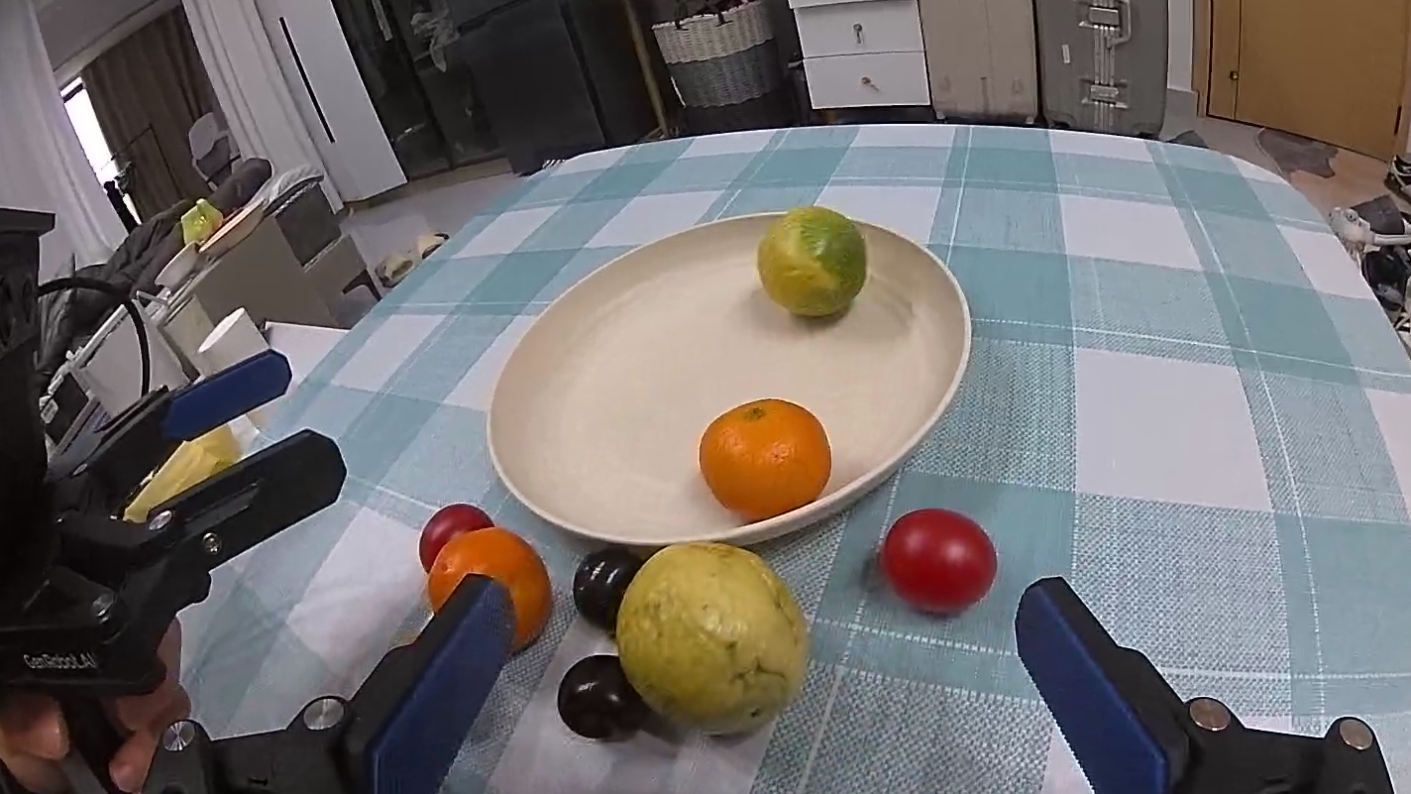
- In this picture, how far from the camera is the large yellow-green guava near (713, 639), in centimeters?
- Around 12.6 centimeters
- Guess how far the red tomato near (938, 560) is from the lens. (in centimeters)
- Around 15.0 centimeters
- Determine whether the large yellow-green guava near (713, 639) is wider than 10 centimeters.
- No
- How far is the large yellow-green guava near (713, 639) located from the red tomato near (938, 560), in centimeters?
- Around 6.2 centimeters
